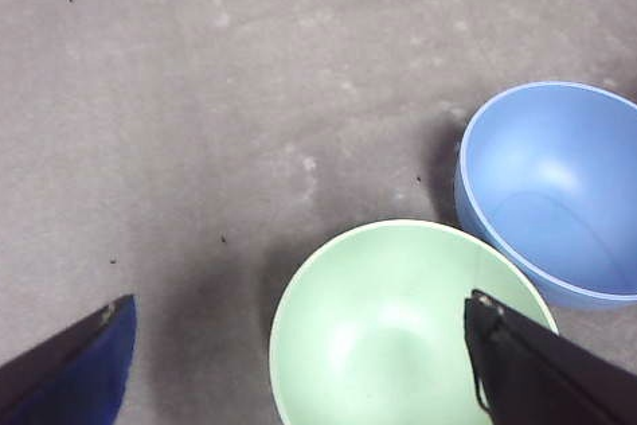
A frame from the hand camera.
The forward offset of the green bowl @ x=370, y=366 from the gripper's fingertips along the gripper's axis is 193 mm.
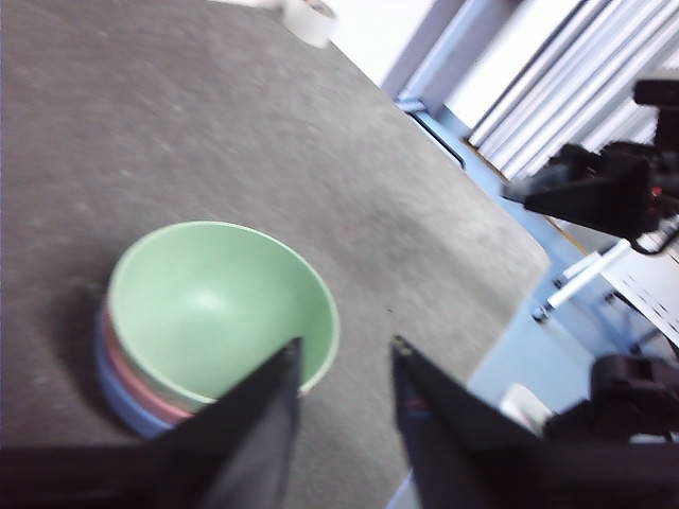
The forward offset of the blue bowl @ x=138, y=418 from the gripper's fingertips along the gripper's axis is 130 mm.
